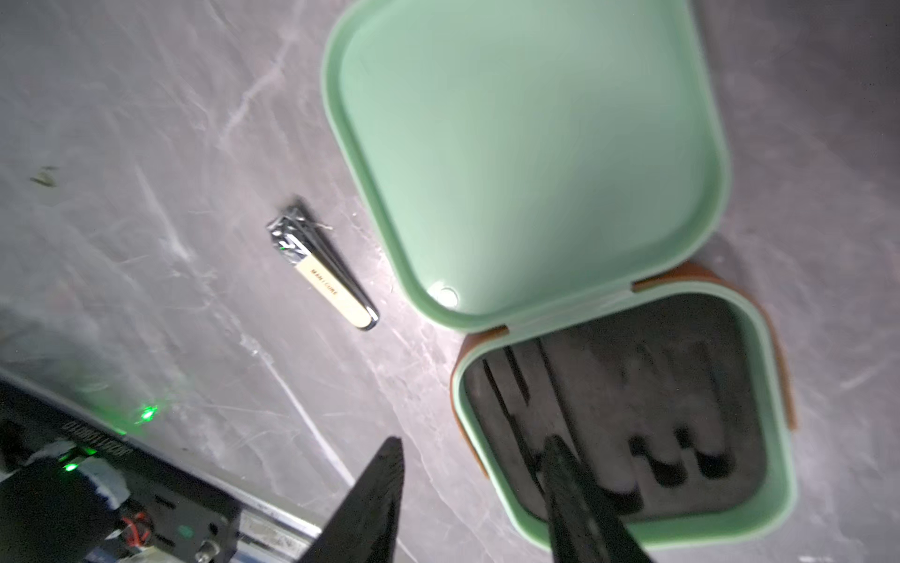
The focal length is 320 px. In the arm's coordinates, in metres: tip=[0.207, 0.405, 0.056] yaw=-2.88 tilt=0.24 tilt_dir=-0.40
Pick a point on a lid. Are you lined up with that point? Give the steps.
Lid: at (525, 160)
Where the gripper would land: (472, 384)
Gap right in the image: about 0.014 m
Gap up in the image: about 0.080 m
Image right, in the arm's axes = (cos(yaw), sin(yaw)) = (cos(-2.88), sin(-2.88)) = (-0.966, -0.259)
Image up, in the arm's axes = (-sin(yaw), cos(yaw)) = (0.259, -0.966)
Move = gap right * image right + gap up * image up = 0.014 * (-0.966, -0.259) + 0.080 * (0.259, -0.966) = (0.007, -0.081) m
New position = tip + move = (0.207, 0.405) + (0.007, -0.081) = (0.214, 0.324) m
Distance to move = sqrt(0.007^2 + (-0.081)^2) = 0.081 m
Lined up (within 0.02 m)? 0.081 >= 0.02, so no
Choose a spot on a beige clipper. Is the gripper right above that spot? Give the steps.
Beige clipper: at (323, 271)
Where the gripper would land: (472, 384)
Gap right in the image: about -0.064 m
Gap up in the image: about 0.039 m
Image right, in the arm's axes = (cos(yaw), sin(yaw)) = (cos(-2.88), sin(-2.88)) = (-0.966, -0.259)
Image up, in the arm's axes = (-sin(yaw), cos(yaw)) = (0.259, -0.966)
Move = gap right * image right + gap up * image up = -0.064 * (-0.966, -0.259) + 0.039 * (0.259, -0.966) = (0.072, -0.021) m
New position = tip + move = (0.207, 0.405) + (0.072, -0.021) = (0.279, 0.384) m
Distance to move = sqrt(0.072^2 + (-0.021)^2) = 0.075 m
Lined up (within 0.02 m)? 0.075 >= 0.02, so no
